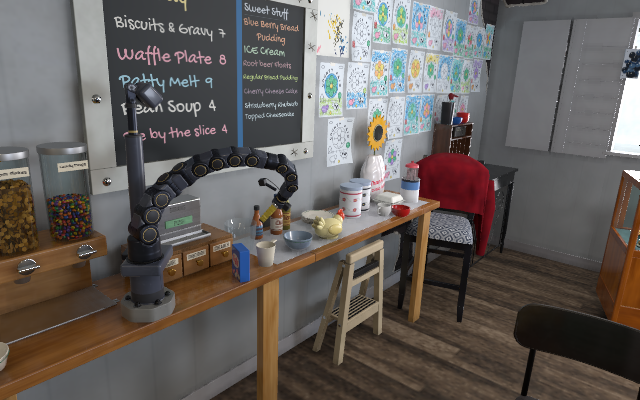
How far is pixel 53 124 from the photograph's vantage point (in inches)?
57.57

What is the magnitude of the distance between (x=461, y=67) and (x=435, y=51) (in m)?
0.500

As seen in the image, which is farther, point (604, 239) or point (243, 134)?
point (604, 239)

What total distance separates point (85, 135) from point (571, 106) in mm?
3802

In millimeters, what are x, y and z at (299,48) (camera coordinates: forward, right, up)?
(2236, -102, 754)

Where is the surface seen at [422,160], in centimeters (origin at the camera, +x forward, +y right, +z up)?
(328.3, 74.9, 28.9)

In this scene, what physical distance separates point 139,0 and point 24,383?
1.255 metres

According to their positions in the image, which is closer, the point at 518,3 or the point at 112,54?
the point at 112,54

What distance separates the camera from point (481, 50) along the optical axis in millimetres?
4000

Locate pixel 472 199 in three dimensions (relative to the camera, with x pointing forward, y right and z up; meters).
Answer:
(3.203, 1.088, 0.004)

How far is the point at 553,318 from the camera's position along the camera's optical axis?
1.605 metres

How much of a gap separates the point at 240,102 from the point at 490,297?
247.5 centimetres

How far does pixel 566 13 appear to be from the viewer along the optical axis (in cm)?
376.9

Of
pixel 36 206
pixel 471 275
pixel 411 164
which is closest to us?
pixel 36 206

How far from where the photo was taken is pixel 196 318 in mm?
2094

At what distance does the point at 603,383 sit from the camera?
249.1 cm

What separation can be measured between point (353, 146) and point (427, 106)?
0.968m

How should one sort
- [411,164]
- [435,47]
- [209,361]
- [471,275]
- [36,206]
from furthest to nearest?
[471,275] → [435,47] → [411,164] → [209,361] → [36,206]

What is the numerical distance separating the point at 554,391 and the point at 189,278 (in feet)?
6.648

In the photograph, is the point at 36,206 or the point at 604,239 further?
the point at 604,239

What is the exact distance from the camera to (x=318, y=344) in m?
2.649

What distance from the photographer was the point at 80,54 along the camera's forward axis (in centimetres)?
145.8

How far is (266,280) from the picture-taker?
177.0cm
